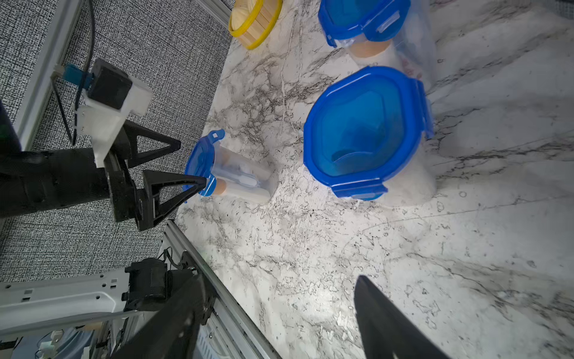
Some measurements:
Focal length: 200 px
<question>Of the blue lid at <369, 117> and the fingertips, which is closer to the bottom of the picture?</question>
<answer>The fingertips.</answer>
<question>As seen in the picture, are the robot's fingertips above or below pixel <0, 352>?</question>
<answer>Above.</answer>
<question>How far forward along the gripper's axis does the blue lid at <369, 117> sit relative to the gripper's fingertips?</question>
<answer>About 79 millimeters.</answer>
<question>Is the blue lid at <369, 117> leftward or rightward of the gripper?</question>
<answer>Right.</answer>
